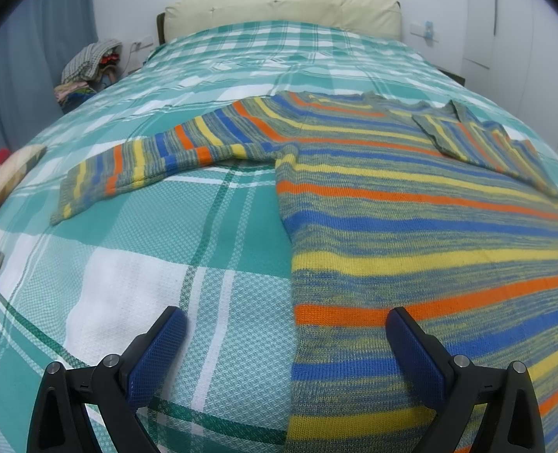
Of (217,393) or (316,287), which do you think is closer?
(217,393)

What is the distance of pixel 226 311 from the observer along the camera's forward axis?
0.099 meters

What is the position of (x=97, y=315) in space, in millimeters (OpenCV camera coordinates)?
(-98, 46, 94)

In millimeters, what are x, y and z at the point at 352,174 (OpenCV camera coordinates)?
(51, -37, 158)

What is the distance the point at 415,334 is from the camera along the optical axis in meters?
0.071

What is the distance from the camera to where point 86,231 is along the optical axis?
13.6 cm

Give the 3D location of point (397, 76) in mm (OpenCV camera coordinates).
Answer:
(265, -346, 415)

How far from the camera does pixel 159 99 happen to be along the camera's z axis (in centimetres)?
36.3

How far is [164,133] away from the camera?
23.2 cm

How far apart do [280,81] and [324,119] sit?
185 mm

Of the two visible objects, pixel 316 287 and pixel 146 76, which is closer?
pixel 316 287

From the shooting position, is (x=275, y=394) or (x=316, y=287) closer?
(x=275, y=394)

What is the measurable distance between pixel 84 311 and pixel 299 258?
0.125m

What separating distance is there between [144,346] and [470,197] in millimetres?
220

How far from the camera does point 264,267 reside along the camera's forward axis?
0.115 meters

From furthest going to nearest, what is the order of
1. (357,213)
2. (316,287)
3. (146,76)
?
(146,76), (357,213), (316,287)

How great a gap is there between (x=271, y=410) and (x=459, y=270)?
11.3 cm

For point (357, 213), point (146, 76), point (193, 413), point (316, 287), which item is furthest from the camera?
point (146, 76)

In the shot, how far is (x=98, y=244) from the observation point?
12.7cm

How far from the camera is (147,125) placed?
0.262 metres

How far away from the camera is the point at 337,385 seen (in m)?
0.072

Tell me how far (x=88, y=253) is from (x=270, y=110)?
0.732ft

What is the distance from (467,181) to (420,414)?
18.2 cm
